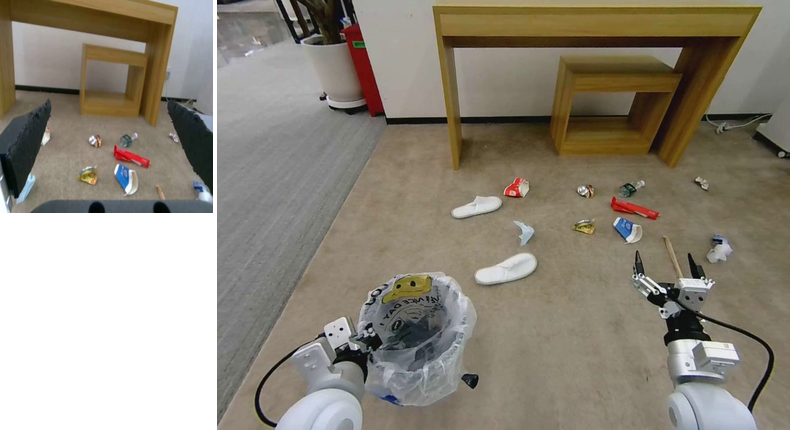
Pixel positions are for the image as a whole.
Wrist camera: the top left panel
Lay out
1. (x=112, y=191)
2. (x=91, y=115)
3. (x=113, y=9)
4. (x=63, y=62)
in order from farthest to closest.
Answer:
(x=63, y=62), (x=91, y=115), (x=113, y=9), (x=112, y=191)

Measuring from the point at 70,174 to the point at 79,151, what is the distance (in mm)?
165

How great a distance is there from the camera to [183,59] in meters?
1.94

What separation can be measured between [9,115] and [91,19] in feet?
3.06

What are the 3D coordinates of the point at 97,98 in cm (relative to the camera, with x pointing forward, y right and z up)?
(141.8, -9.9, 5.7)

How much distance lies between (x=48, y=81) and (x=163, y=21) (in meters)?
1.25

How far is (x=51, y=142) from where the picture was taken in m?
0.90

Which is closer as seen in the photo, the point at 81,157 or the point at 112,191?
the point at 112,191

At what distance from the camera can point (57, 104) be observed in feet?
4.55

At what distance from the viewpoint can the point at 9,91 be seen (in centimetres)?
118.1

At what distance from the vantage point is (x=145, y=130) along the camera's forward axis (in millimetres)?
1229

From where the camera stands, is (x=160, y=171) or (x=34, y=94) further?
(x=34, y=94)

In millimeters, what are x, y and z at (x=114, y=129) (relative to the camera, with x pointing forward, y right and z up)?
(1163, 60, -143)

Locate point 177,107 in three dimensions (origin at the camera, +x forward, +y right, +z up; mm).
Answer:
(111, 54, -1)

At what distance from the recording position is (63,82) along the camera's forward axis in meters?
1.64

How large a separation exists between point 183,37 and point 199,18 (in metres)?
0.26

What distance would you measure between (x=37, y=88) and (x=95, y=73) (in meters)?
0.69

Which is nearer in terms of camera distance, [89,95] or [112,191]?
[112,191]

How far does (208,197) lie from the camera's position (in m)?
0.68

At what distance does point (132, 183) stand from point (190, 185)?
0.36 metres

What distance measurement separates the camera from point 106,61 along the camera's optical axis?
123.7 cm

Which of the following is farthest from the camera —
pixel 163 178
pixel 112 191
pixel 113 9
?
pixel 113 9

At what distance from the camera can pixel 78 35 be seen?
1571 millimetres
